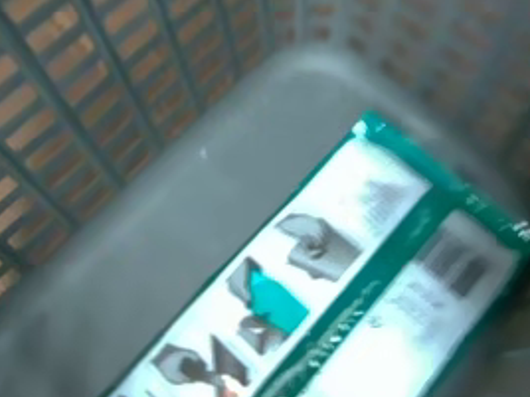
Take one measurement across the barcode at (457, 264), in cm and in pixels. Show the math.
Physical size ~ 3.5 cm
Opposite edges: (430, 241), (477, 281)
Size in the image = sqrt((477 - 430)**2 + (281 - 241)**2) = 62 px
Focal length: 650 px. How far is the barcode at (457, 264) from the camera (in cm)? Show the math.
Depth = focal length * physical size / size in the image = 650 * 3.5 / 62 = 36.7 cm
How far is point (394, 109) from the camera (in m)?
0.44
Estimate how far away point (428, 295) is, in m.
0.38
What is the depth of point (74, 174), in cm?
36.3
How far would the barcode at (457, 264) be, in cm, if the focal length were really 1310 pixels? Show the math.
Depth = focal length * physical size / size in the image = 1310 * 3.5 / 62 = 74.0 cm
